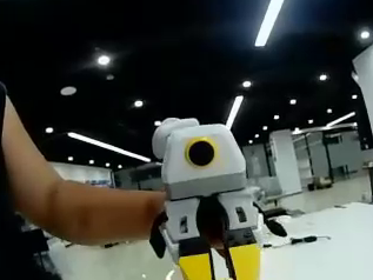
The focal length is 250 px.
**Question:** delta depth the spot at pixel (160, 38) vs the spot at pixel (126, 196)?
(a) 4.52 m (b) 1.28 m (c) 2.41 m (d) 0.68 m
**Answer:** (c) 2.41 m

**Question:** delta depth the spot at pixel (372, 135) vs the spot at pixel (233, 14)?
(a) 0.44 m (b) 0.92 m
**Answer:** (a) 0.44 m

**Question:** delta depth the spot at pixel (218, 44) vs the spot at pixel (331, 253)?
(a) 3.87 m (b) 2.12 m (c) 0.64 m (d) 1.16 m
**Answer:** (b) 2.12 m

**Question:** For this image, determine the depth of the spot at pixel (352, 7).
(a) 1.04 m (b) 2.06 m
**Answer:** (b) 2.06 m

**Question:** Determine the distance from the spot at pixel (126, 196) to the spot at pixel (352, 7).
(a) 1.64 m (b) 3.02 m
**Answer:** (b) 3.02 m

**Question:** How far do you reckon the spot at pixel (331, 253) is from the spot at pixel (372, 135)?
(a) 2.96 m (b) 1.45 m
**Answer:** (a) 2.96 m

